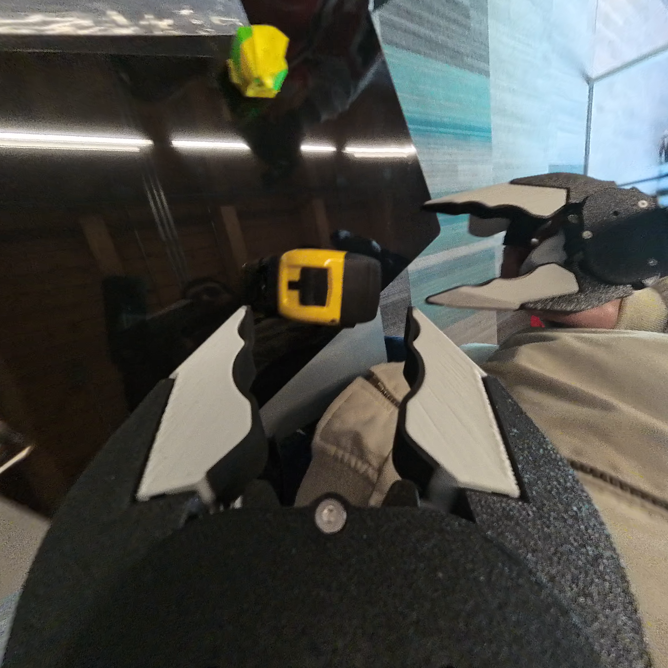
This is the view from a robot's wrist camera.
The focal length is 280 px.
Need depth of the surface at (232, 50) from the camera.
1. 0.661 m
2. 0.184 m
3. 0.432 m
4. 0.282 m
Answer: 2
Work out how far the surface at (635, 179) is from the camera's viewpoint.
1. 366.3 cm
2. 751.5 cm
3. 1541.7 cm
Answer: 1
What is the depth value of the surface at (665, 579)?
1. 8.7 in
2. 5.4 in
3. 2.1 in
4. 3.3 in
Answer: 2
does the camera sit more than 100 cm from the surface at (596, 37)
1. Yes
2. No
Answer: 1
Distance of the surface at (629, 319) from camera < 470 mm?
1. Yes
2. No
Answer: 1
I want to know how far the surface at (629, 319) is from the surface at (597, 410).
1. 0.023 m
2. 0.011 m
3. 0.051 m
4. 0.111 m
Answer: 4
